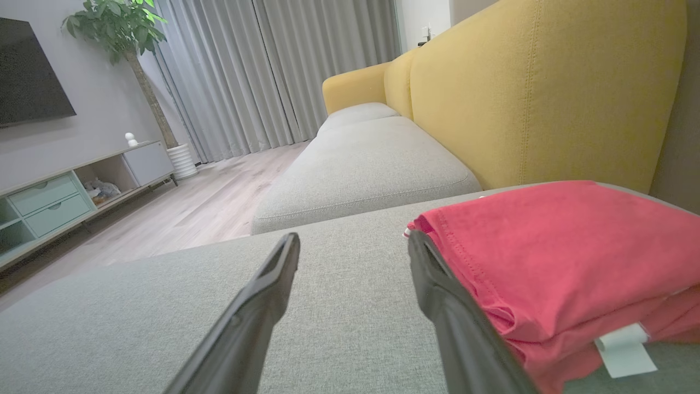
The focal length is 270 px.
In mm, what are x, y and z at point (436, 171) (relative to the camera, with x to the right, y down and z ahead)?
(194, -108, 614)

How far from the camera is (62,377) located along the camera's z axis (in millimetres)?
242

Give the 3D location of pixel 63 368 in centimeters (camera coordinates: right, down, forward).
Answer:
(-28.8, 15.0, 25.2)

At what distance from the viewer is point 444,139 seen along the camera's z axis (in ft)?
3.063

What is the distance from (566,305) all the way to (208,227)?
1.719 metres

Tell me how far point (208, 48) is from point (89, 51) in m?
1.186

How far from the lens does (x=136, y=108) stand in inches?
112.54

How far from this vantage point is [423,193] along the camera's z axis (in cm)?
57.4

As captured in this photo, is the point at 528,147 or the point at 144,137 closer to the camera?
the point at 528,147

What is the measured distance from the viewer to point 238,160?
11.069 ft

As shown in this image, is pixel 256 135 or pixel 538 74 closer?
pixel 538 74

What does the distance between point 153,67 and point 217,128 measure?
98.8 cm

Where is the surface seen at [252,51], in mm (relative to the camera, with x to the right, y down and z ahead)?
(-1174, -2005, 3195)

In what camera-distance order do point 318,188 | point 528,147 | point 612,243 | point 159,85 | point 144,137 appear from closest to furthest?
point 612,243
point 528,147
point 318,188
point 144,137
point 159,85

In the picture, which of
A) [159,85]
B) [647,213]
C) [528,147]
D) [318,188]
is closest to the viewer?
[647,213]

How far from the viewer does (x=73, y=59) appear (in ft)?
7.330

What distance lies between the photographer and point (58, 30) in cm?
212.4

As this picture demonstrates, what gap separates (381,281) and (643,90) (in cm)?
57.7

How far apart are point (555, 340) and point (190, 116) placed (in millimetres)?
4307

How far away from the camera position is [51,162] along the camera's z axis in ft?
6.429

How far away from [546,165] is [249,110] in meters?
3.656

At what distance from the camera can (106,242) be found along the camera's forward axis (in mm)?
1756

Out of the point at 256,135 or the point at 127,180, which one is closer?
the point at 127,180
